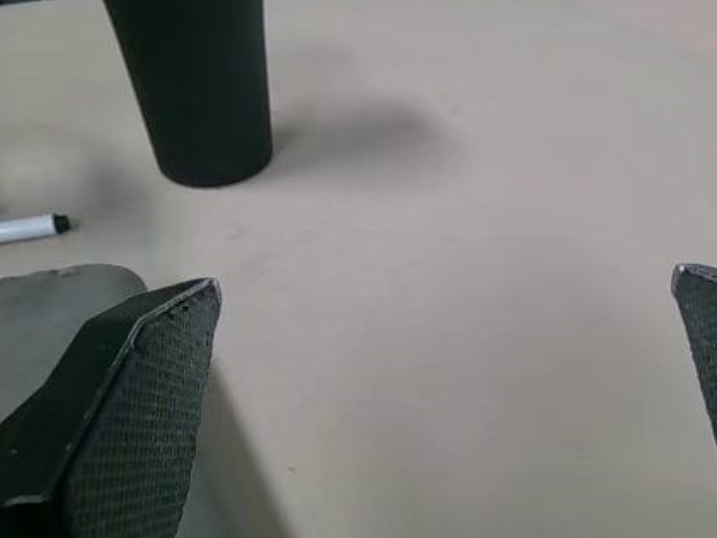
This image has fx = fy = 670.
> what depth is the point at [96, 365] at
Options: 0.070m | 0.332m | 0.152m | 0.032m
0.070m
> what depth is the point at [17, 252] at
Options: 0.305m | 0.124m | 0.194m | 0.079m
0.305m
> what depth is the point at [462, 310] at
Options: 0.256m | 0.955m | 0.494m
0.256m
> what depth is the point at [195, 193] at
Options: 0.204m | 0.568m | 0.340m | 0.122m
0.340m
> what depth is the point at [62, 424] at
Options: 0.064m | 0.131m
0.064m
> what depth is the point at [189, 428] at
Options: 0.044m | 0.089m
0.089m
